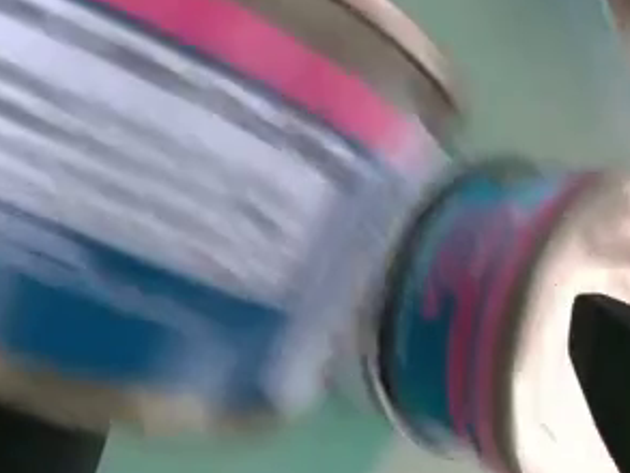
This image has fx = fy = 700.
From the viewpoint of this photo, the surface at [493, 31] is 9.5 in away.
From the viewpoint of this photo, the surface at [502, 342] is 5.9 in away.
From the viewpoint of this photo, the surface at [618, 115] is 11.5 in away.
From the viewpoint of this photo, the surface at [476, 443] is 6.3 in away.
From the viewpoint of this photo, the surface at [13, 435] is 2.9 in away.
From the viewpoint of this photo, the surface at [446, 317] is 6.3 in away.
